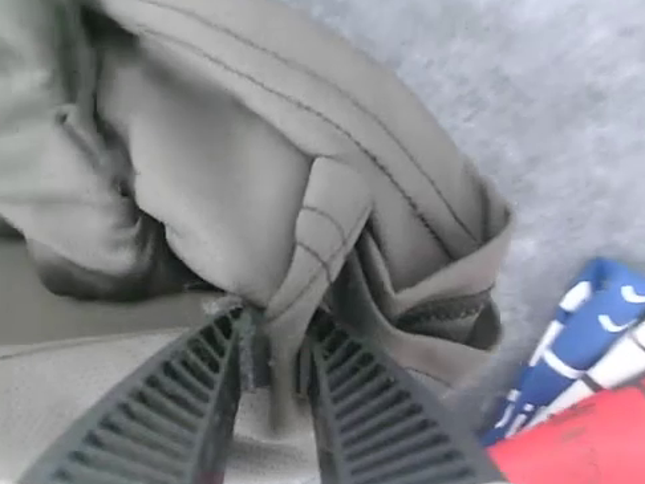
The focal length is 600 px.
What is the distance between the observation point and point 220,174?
15.1 cm

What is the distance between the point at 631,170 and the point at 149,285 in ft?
0.645

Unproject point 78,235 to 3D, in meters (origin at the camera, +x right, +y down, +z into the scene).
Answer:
(-0.068, -0.002, 0.166)

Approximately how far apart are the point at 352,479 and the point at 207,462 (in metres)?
0.024

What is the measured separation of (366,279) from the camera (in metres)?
0.152

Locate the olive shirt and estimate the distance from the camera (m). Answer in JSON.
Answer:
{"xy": [216, 163], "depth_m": 0.151}

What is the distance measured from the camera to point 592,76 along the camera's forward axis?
236 millimetres

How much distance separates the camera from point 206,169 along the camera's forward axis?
0.494 ft

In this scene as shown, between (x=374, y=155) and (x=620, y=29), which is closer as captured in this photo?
(x=374, y=155)

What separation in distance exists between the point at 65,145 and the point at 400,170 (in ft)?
0.284

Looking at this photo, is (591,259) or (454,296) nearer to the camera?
(454,296)

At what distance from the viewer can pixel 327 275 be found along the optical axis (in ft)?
0.446

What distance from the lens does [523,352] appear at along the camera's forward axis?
263mm

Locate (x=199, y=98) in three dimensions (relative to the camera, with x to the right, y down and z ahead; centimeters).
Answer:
(-3.2, -3.8, 15.6)

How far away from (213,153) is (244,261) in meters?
0.030

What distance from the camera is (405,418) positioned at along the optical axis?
0.328ft

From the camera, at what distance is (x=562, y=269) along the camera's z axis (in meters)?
0.255
